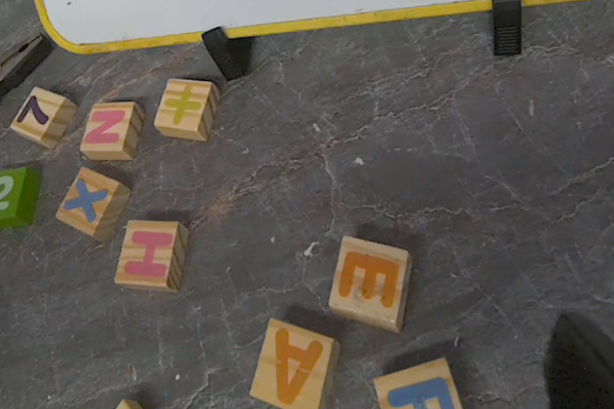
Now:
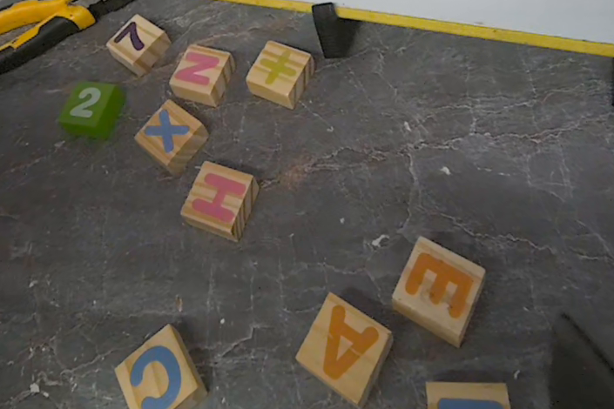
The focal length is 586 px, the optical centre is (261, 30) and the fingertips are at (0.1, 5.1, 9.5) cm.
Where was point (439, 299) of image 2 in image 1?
[371, 293]
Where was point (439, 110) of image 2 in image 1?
[342, 103]
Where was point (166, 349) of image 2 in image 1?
out of view
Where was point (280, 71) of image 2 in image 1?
[185, 108]
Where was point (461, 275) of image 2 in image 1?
[387, 263]
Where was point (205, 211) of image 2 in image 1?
[138, 272]
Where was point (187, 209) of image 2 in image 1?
[120, 275]
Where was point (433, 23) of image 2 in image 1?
[319, 21]
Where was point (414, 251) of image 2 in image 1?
[341, 251]
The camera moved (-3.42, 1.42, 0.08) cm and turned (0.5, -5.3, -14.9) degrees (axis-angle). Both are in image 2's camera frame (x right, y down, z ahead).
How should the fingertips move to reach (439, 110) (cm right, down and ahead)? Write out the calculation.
Match in image 1: (342, 103)
Lens distortion: small
With the camera's turn undone = (342, 103) rotated by (-0.5, 5.3, 14.9) degrees = (375, 135)
Disparity in x = 375 − 439 = -64 px
Pixels from centre = 375 − 261 = 114 px
Depth = (focal length × move right − pixels from centre × move ahead) / disparity = (586 × (-3.42) − 114 × 0.08) / (-64) = (-2004.12 − 9.12) / (-64) = -2013.24 / (-64) = 31.5 cm
Right of the camera ≈ 9.5 cm
Down from the camera ≈ 4.0 cm
From the fingertips = (right, down, depth) − fingertips = (9.5, 4.0, 31.5) − (0.1, 5.1, 9.5) = (9.4, -1.1, 22.0) cm
Between the fingers? no
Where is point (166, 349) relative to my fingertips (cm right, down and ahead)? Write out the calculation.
Match in image 1: out of view, so can't triangulate
Depth by eye ≈ 26.3 cm
Right of the camera ≈ -4.3 cm
Down from the camera ≈ 13.4 cm
From the fingertips = (right, down, depth) − fingertips = (-4.3, 13.4, 26.3) − (0.1, 5.1, 9.5) = (-4.4, 8.3, 16.8) cm
Between the fingers? no
